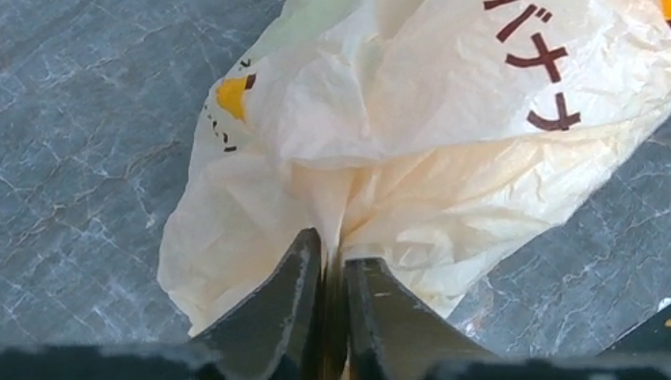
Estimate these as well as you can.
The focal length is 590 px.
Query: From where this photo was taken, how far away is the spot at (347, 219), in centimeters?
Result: Estimated at 12.6 centimeters.
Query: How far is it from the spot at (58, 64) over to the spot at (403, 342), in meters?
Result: Just about 0.267 meters.
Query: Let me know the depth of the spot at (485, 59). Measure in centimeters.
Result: Around 12.1 centimeters.
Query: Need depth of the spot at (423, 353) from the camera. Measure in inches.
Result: Approximately 3.0 inches.
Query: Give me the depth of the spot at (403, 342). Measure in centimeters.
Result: Somewhere near 8.1 centimeters.
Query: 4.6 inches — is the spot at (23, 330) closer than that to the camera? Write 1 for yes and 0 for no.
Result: 0
